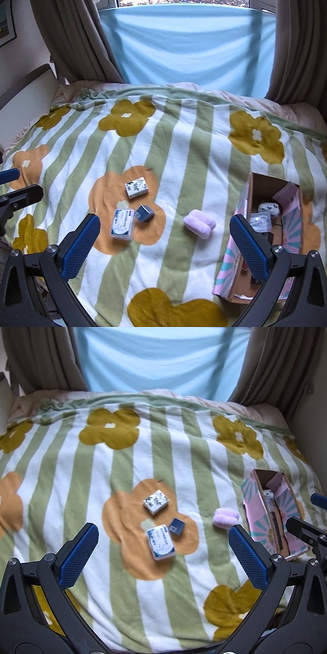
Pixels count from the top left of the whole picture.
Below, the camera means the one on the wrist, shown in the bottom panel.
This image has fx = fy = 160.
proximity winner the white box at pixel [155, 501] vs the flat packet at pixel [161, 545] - the flat packet
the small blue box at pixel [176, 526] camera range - 40 centimetres
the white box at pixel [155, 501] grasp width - 7 centimetres
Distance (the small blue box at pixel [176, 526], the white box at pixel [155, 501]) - 9 centimetres
